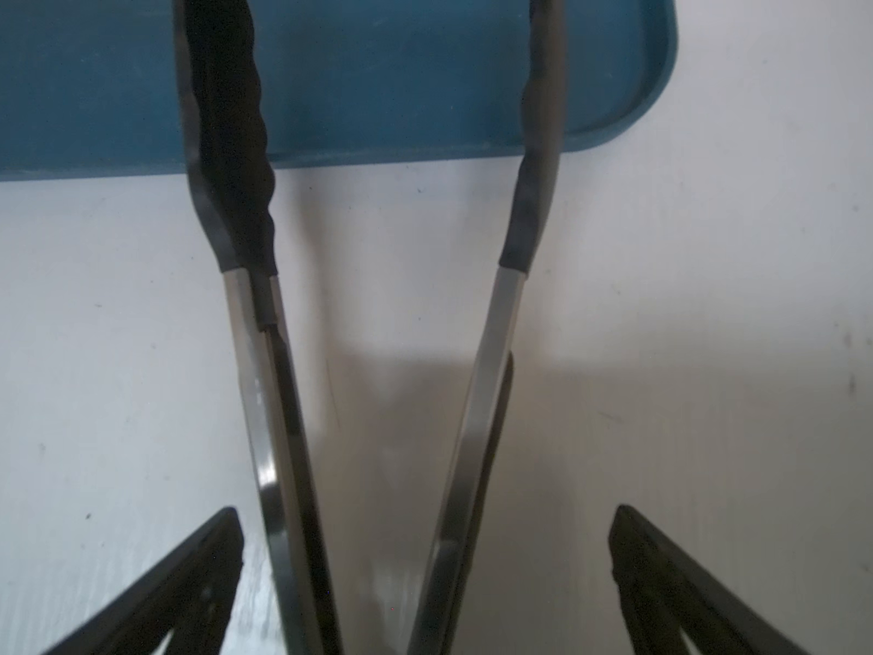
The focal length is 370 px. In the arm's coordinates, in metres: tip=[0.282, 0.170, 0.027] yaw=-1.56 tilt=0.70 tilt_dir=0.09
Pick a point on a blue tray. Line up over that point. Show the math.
Blue tray: pixel (31, 89)
Spot straight below the gripper: (426, 511)
Offset right in the picture ≈ -0.156 m
Offset up in the picture ≈ 0.143 m
Picture right, in the arm's axes = (cos(yaw), sin(yaw)) = (cos(-1.56), sin(-1.56)) = (0.011, -1.000)
Picture up, in the arm's axes = (-sin(yaw), cos(yaw)) = (1.000, 0.011)
Move = offset right × picture right + offset up × picture up = -0.156 × (0.011, -1.000) + 0.143 × (1.000, 0.011) = (0.141, 0.158) m
Target = tip + move = (0.282, 0.170) + (0.141, 0.158) = (0.423, 0.328) m
Length of the move = √(0.141² + 0.158²) = 0.212 m
Lined up already (within 0.02 m)? 0.212 ≥ 0.02, so no
